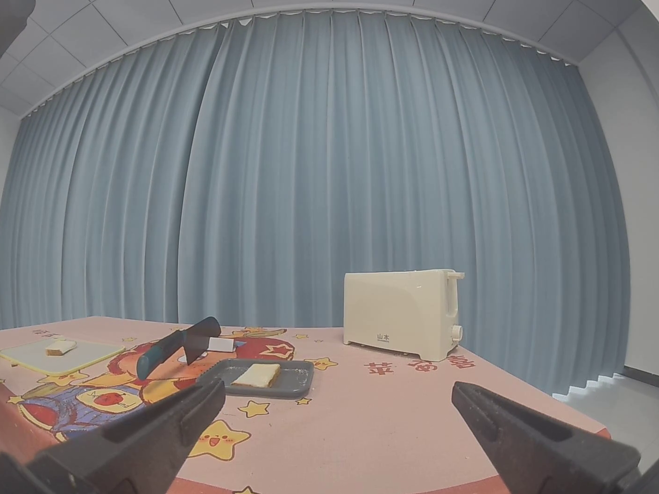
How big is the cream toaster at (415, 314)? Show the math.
Physical size ≈ 23.3 cm
Edges: (344, 313), (458, 315)
Size in the image = sqrt((458 - 344)^2 + (315 - 313)^2) = 114 px
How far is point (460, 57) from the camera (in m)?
1.293
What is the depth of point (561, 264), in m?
1.205
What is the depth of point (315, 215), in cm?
122.0
